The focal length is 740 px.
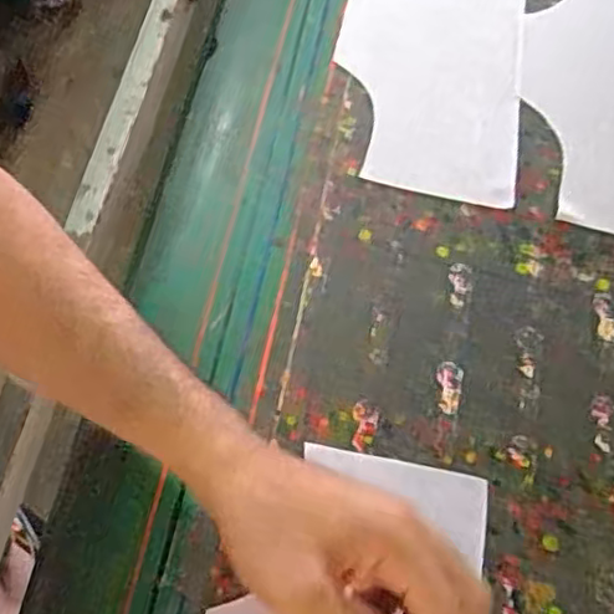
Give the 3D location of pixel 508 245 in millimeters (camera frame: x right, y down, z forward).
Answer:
(146, -46, 563)

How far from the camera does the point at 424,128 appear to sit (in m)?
0.602

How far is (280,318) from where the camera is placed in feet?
1.710

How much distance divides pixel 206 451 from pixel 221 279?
7.37 inches

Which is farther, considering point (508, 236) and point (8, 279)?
point (508, 236)

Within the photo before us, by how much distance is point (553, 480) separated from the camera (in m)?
0.501

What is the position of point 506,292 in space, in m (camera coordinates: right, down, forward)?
(0.140, -0.011, 0.548)

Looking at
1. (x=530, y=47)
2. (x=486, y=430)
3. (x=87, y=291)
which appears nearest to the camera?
(x=87, y=291)

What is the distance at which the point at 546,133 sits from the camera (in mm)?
601

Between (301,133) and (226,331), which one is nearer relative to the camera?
(226,331)

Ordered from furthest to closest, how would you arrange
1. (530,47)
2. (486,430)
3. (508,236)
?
(530,47) → (508,236) → (486,430)

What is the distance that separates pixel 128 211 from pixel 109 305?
17.4 cm

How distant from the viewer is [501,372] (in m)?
0.526

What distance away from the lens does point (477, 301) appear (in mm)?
543

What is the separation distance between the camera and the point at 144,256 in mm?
533

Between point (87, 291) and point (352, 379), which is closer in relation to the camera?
point (87, 291)

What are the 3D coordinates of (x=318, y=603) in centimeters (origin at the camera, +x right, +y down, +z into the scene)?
(0.4, 12.6, 33.1)

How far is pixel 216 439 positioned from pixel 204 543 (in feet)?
0.400

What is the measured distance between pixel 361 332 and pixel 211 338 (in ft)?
0.338

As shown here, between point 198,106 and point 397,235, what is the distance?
0.193 meters

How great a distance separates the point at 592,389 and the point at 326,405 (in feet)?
0.590

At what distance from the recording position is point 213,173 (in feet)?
1.837

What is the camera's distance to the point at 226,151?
22.37 inches
